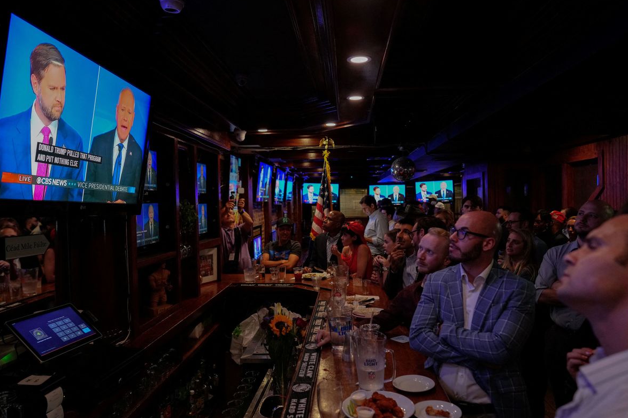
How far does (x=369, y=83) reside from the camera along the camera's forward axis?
4502 mm

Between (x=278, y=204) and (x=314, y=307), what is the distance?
7.87 m

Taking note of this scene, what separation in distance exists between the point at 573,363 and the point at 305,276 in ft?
11.0

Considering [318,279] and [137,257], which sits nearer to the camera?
[137,257]

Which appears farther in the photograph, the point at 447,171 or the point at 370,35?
the point at 447,171

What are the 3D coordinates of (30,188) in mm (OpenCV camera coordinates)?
(-1241, -87, 1781)

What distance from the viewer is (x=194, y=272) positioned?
13.7 feet

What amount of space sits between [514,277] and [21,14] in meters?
2.56

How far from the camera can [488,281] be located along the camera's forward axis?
2.21 m

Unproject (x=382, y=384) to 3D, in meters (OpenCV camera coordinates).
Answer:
(0.33, 0.84, 1.96)

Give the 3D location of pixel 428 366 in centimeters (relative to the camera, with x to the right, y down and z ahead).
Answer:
(63, 86, 225)

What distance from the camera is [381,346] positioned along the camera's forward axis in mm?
1891

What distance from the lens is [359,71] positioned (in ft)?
13.4

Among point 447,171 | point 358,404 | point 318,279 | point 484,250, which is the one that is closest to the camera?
point 358,404

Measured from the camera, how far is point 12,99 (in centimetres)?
162

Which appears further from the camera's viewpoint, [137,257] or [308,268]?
[308,268]

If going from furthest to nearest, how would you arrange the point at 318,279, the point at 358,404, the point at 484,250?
the point at 318,279 > the point at 484,250 > the point at 358,404

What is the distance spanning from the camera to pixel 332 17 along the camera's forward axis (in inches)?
112

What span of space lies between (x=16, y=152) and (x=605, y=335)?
2.13 m

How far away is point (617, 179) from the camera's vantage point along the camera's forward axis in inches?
246

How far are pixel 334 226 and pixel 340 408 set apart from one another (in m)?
3.76

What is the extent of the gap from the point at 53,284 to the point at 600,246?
367cm

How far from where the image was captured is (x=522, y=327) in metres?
2.06
